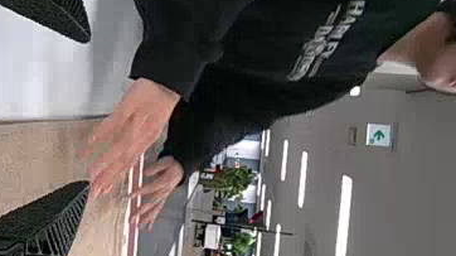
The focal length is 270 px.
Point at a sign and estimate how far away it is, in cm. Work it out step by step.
Location: (379, 133)
Edge pixels: (367, 135), (392, 135)
Apparent span = 392 - 367 = 25 px
True span ~ 24.5 cm
Depth = focal length * true span / apparent span = 270 * 24.5 / 25 = 264.6 cm
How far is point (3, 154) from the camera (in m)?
0.272
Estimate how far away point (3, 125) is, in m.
0.269
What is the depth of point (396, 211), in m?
2.710
